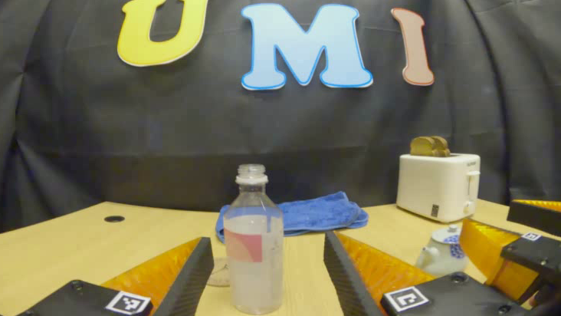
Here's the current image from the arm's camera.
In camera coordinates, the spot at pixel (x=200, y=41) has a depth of 63.6 centimetres.
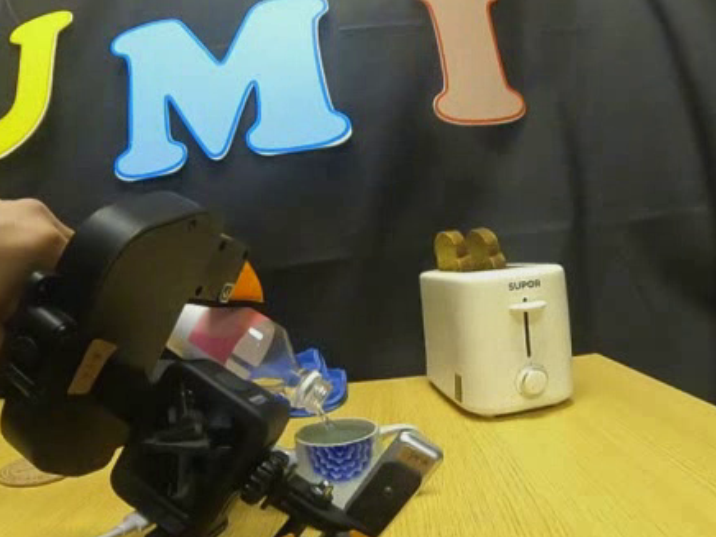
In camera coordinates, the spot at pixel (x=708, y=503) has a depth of 26.8 centimetres.
